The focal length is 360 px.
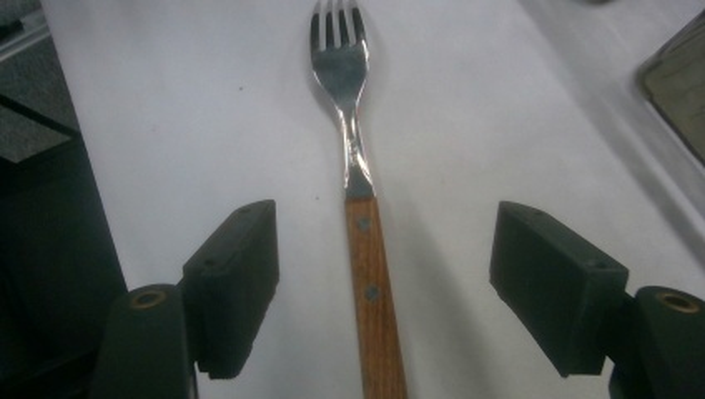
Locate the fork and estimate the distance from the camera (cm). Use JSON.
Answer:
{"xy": [359, 192], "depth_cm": 14.8}

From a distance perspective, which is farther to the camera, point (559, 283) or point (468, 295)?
point (468, 295)

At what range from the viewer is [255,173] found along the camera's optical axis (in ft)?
0.533

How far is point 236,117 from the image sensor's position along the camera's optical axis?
0.170 meters

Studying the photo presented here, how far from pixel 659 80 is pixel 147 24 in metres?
0.236

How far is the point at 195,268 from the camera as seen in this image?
68mm

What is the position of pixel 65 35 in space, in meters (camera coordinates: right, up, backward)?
(-0.152, 0.087, -0.191)

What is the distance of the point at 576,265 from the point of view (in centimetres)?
6.8

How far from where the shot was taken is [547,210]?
14.5 cm

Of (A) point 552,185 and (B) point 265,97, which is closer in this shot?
(A) point 552,185

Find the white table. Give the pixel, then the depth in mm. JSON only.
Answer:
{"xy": [466, 125], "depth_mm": 156}

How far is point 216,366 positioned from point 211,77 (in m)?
0.146

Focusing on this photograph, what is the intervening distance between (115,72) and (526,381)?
233 millimetres

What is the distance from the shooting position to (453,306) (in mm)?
141

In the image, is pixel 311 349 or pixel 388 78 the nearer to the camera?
pixel 311 349

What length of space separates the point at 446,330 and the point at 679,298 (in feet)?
0.282

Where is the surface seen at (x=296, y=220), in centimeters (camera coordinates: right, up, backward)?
(-2.4, -0.9, -15.5)

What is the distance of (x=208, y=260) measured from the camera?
70mm

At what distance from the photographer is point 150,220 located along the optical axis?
0.163 metres
